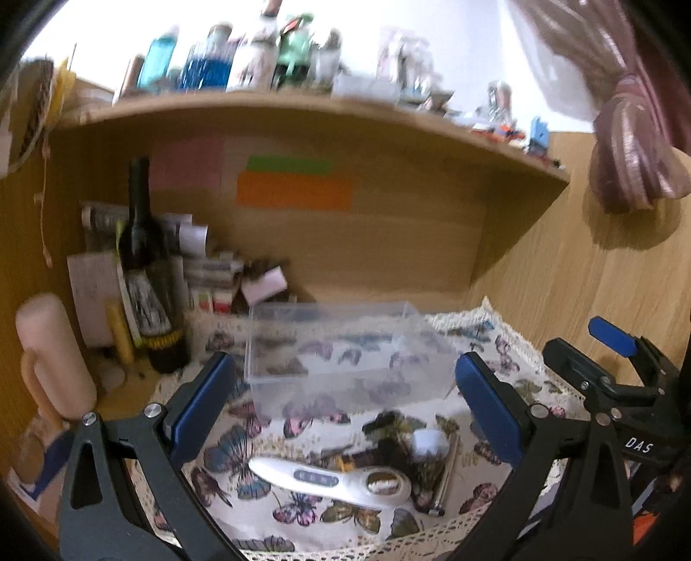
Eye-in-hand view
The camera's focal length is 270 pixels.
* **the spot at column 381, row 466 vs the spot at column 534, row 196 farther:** the spot at column 534, row 196
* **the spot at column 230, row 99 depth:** 187 millimeters
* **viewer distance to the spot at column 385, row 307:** 435 millimeters
